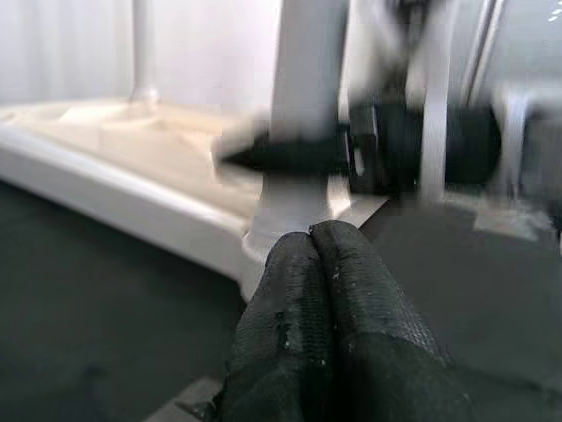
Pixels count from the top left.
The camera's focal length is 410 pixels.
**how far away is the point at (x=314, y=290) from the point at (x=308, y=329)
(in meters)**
0.009 m

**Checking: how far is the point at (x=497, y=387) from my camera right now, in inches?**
8.1 in

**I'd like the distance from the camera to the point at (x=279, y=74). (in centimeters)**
23.2 cm

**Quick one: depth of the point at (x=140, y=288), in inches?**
10.3 in

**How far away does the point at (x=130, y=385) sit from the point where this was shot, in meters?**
0.188 m

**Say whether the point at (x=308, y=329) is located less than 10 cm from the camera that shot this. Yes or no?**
Yes

